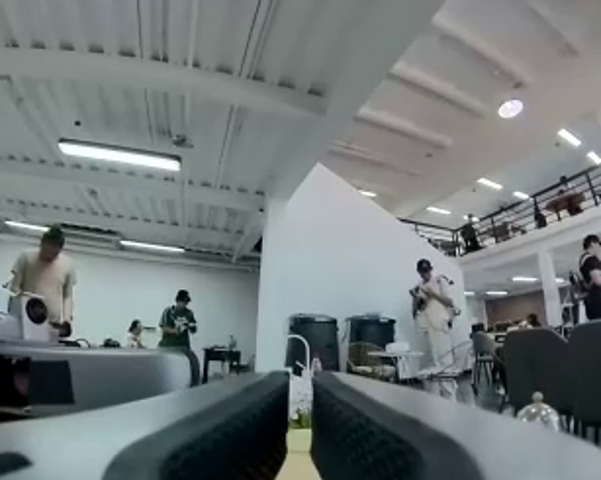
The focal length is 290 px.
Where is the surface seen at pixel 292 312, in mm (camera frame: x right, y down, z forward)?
(-93, 878, 3519)

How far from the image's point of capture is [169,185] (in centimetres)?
349.9

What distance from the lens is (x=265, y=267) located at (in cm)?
332.4

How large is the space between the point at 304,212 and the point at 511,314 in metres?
6.733

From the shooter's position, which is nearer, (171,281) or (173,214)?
(173,214)

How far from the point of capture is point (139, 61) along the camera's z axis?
5.718 ft

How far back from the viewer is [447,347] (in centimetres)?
282.3

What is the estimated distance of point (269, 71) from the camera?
1.947 m

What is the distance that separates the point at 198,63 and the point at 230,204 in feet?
6.775

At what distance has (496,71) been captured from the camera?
512.3 cm

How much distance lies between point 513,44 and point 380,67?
5.260 meters

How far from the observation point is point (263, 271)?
334.1 cm

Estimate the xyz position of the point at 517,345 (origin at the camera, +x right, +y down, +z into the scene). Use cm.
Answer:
(108.8, 53.8, 125.6)

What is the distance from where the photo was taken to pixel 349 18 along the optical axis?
152.6 cm

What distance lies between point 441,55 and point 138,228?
666.9 centimetres

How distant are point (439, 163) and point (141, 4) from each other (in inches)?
330.99

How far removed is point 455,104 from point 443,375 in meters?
6.531

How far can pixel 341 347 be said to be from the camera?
374.1 cm

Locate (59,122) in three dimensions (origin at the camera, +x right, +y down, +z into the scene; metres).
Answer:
(-2.368, -1.139, 2.285)

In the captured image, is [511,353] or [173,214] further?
[173,214]

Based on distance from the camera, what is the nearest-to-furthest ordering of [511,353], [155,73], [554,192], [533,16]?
[511,353], [155,73], [533,16], [554,192]

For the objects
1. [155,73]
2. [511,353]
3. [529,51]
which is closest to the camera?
[511,353]

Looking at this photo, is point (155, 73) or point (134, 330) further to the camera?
point (134, 330)
